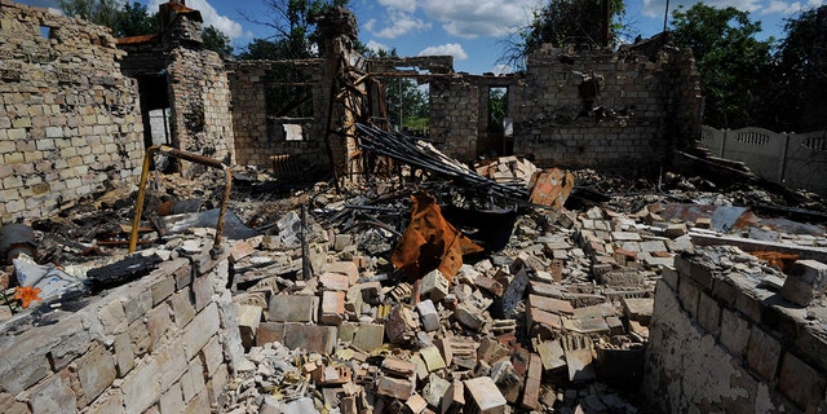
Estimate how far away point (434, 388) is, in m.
3.809
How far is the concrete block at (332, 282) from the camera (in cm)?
513.3
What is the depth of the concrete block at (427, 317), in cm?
468.0
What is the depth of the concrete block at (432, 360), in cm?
412.1
